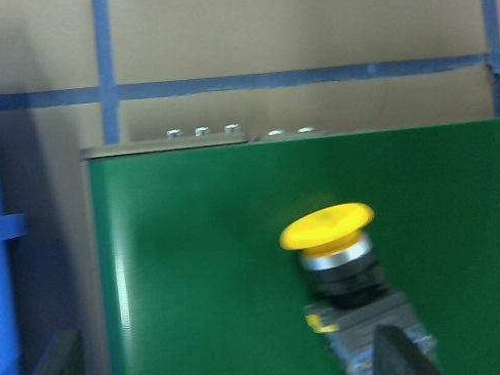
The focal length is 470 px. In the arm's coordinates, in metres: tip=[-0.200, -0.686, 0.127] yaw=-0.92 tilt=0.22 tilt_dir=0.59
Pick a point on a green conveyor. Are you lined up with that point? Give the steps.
Green conveyor: at (206, 297)
Going straight down, the gripper lands at: (214, 306)
Offset right in the picture ~ -0.003 m
Offset up in the picture ~ 0.005 m
Picture right, in the arm's axes = (cos(yaw), sin(yaw)) = (cos(-0.92), sin(-0.92)) = (0.606, -0.796)
Picture up, in the arm's axes = (-sin(yaw), cos(yaw)) = (0.796, 0.606)
Move = offset right * picture right + offset up * picture up = -0.003 * (0.606, -0.796) + 0.005 * (0.796, 0.606) = (0.002, 0.005) m
New position = tip + move = (-0.200, -0.686) + (0.002, 0.005) = (-0.198, -0.681) m
Length of the move = sqrt(0.002**2 + 0.005**2) = 0.005 m
Lined up (within 0.02 m)? 0.005 < 0.02, so yes
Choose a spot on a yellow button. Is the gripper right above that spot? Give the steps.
Yellow button: at (324, 233)
Going straight down, the gripper lands at: (214, 306)
Offset right in the picture ~ 0.050 m
Offset up in the picture ~ 0.033 m
Picture right, in the arm's axes = (cos(yaw), sin(yaw)) = (cos(-0.92), sin(-0.92)) = (0.606, -0.796)
Picture up, in the arm's axes = (-sin(yaw), cos(yaw)) = (0.796, 0.606)
Move = offset right * picture right + offset up * picture up = 0.050 * (0.606, -0.796) + 0.033 * (0.796, 0.606) = (0.057, -0.020) m
New position = tip + move = (-0.200, -0.686) + (0.057, -0.020) = (-0.143, -0.706) m
Length of the move = sqrt(0.057**2 + (-0.020)**2) = 0.060 m
Lined up (within 0.02 m)? 0.060 >= 0.02, so no
